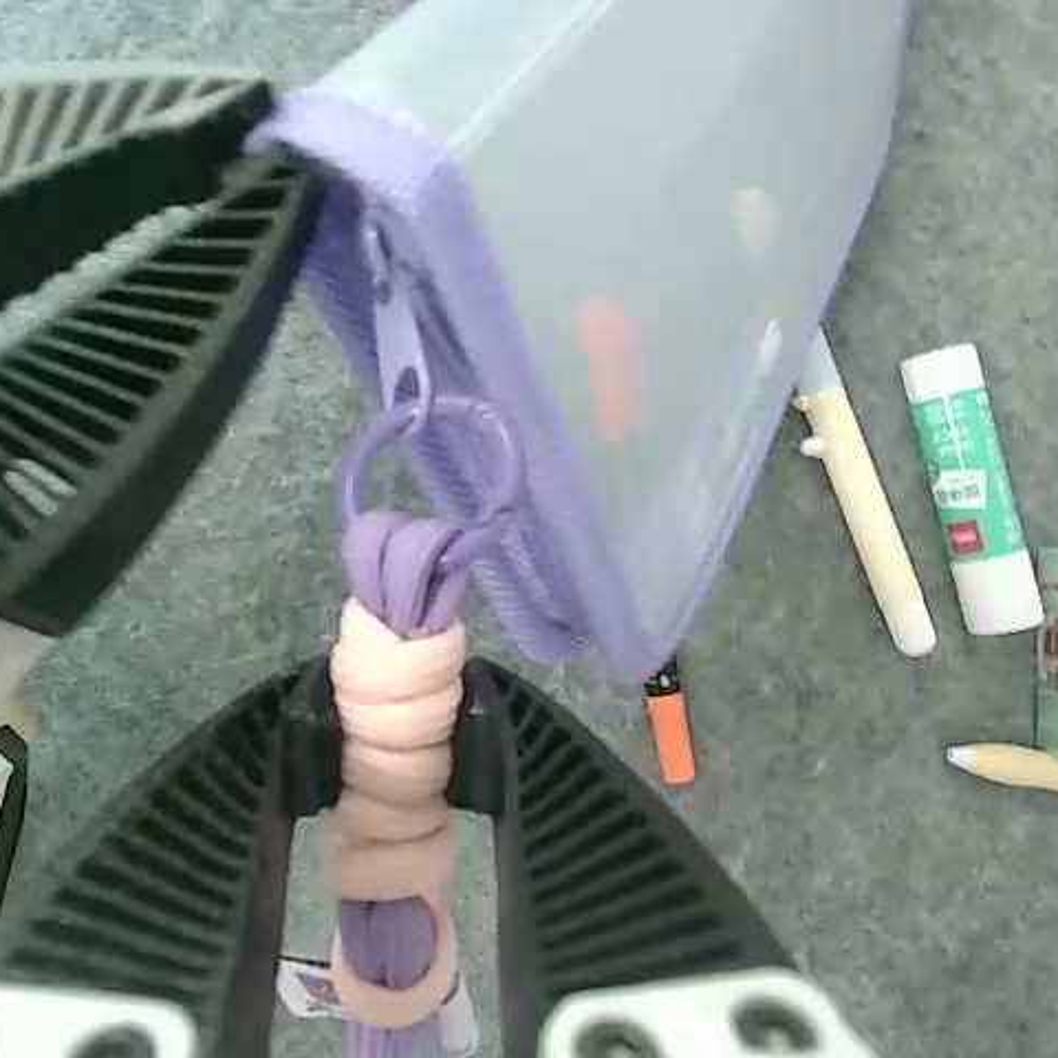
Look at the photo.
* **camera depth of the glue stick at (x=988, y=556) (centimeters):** 28
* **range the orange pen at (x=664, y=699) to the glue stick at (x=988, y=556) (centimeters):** 10
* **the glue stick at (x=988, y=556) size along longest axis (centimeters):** 8
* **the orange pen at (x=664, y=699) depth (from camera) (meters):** 0.28
